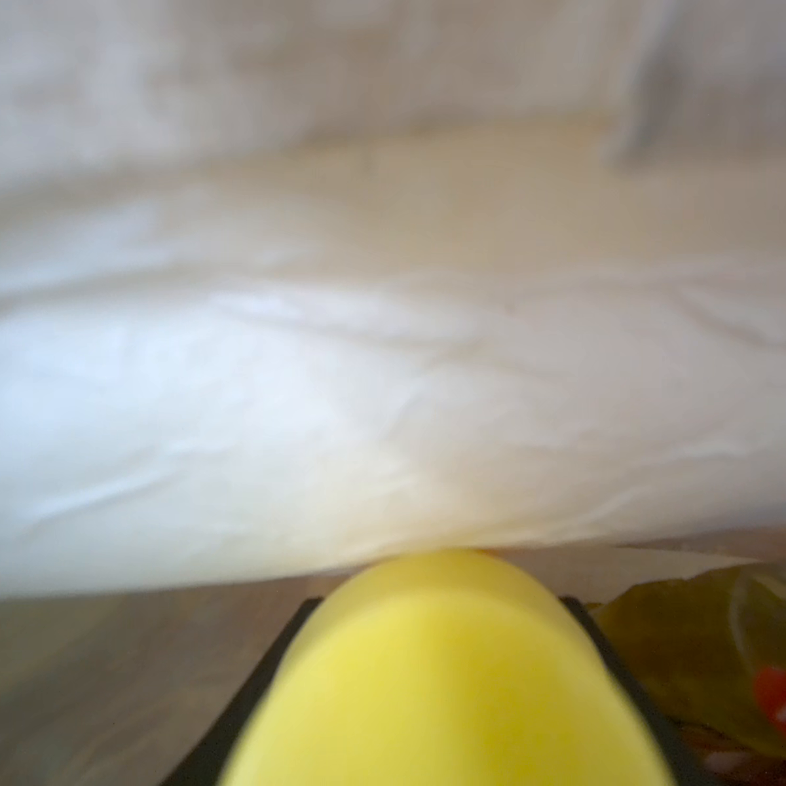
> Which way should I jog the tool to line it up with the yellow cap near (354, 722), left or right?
Left
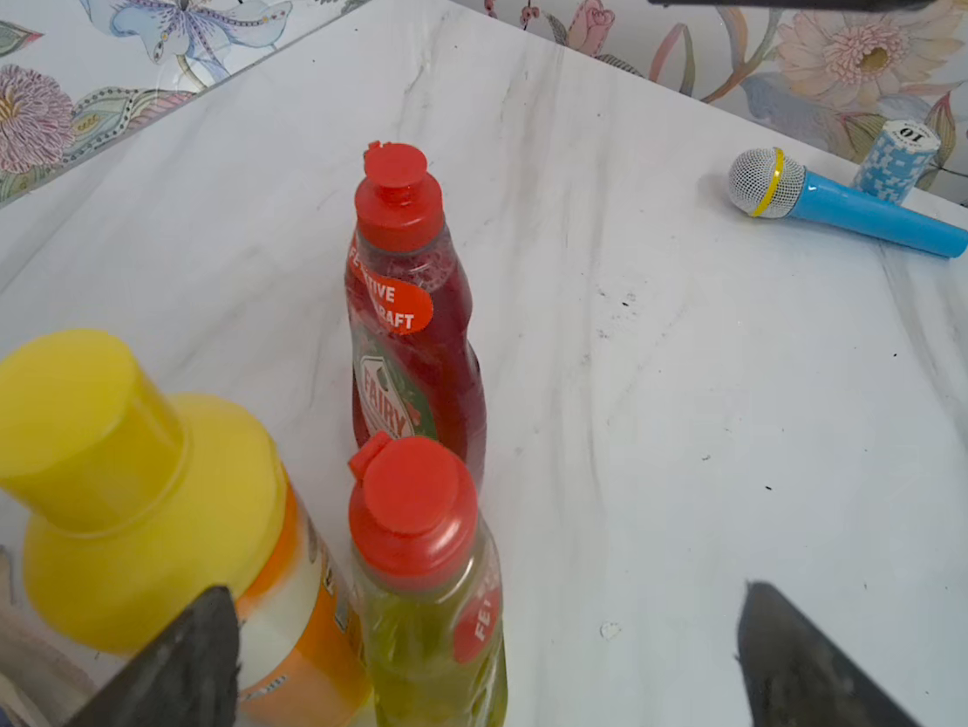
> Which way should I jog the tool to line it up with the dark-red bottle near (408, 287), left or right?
Left
